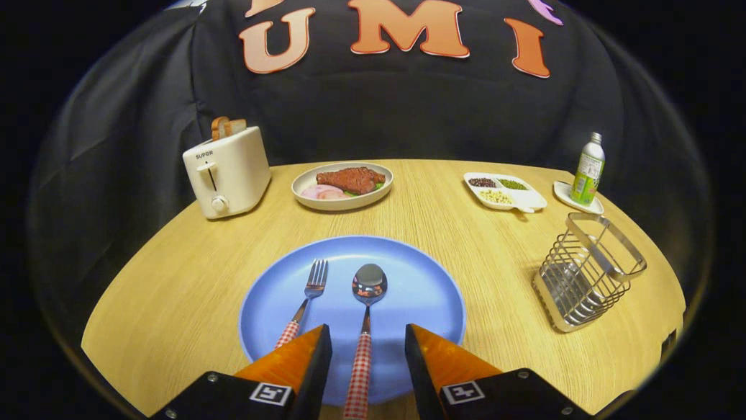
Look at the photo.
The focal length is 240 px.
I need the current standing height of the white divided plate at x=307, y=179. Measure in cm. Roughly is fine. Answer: Roughly 3cm
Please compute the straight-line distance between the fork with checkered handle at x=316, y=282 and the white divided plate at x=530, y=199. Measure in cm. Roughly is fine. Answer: Roughly 41cm
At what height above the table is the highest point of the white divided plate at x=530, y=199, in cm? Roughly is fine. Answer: Roughly 2cm
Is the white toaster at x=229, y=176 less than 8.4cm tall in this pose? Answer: No
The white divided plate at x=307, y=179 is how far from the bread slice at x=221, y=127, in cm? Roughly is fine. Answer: Roughly 23cm
